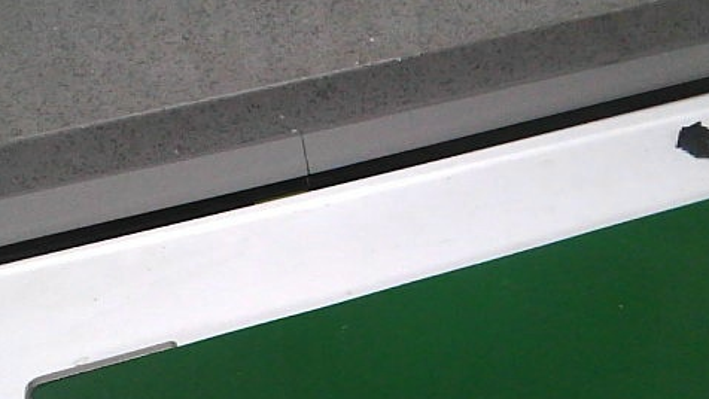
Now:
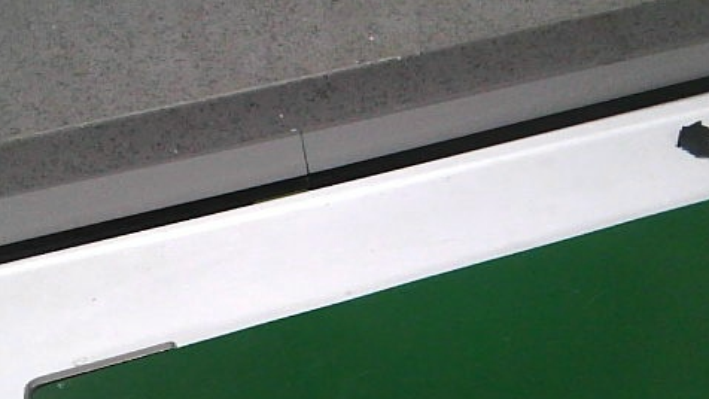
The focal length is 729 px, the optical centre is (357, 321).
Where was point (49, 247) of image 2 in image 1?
[51, 248]
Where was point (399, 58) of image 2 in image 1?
[399, 59]
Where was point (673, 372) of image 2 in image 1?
[672, 372]
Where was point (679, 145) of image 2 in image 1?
[679, 145]
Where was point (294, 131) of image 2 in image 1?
[294, 132]
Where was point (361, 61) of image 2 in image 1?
[361, 62]
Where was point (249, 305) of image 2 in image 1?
[250, 306]
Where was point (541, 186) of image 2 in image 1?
[541, 187]
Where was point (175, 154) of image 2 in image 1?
[175, 154]
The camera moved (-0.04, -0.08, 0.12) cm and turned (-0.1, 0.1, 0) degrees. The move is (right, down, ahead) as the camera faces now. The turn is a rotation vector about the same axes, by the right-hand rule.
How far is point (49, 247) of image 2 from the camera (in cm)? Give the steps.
Same point in image 1: (51, 248)
Lens distortion: small
With the camera's turn undone = (51, 248) rotated by (0.1, -0.1, 0) degrees = (49, 247)
Shift in x = 49 - 49 = 0 px, too small to triangulate
Estimated depth: about 55.4 cm
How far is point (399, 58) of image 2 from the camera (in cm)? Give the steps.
Same point in image 1: (399, 59)
Lens distortion: small
With the camera's turn undone = (399, 59) rotated by (0.1, -0.1, 0) degrees = (398, 58)
Shift in x = 398 - 399 = -1 px, too small to triangulate
Estimated depth: about 50.3 cm
